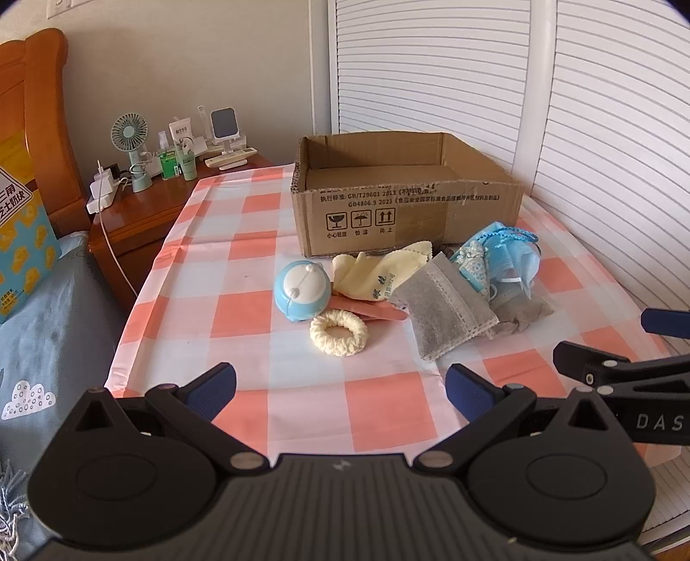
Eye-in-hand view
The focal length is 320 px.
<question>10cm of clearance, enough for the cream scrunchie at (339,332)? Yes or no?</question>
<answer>yes</answer>
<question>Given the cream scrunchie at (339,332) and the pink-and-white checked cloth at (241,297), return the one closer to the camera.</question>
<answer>cream scrunchie</answer>
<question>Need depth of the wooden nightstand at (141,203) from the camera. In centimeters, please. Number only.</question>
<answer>63.8</answer>
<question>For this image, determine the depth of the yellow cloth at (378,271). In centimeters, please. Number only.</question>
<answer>29.7</answer>
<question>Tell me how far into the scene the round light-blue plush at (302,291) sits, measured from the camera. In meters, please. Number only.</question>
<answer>0.239</answer>
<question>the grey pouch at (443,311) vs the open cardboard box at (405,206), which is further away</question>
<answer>open cardboard box</answer>
